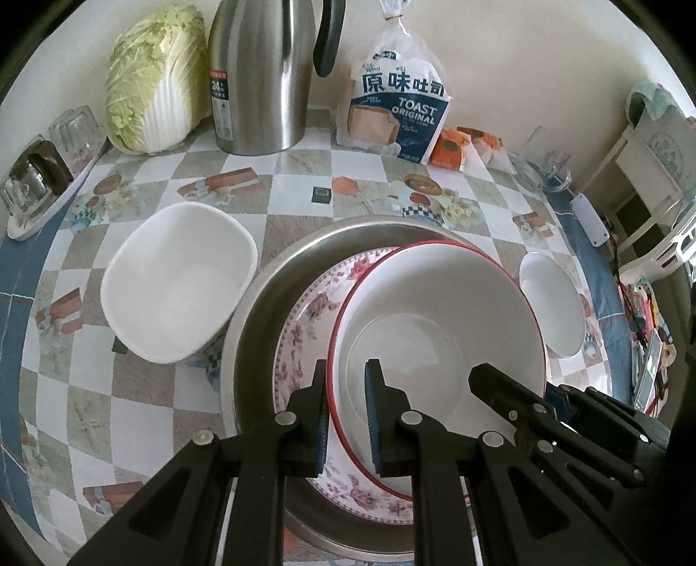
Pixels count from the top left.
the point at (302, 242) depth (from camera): 0.17 metres.
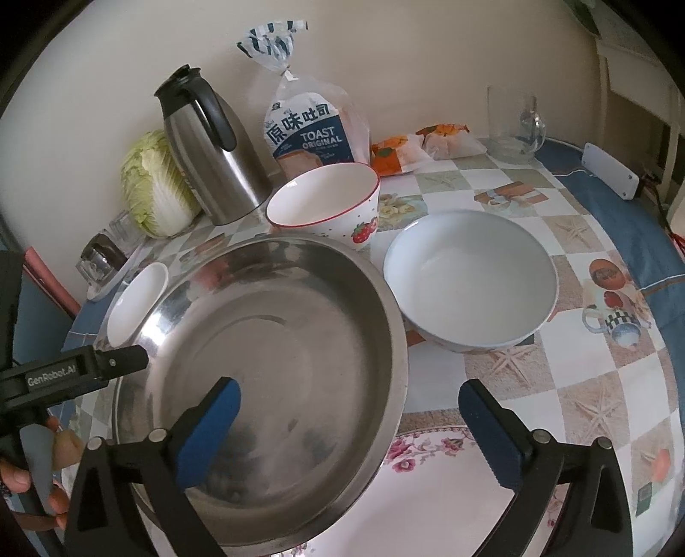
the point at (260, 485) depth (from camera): 0.12 metres.
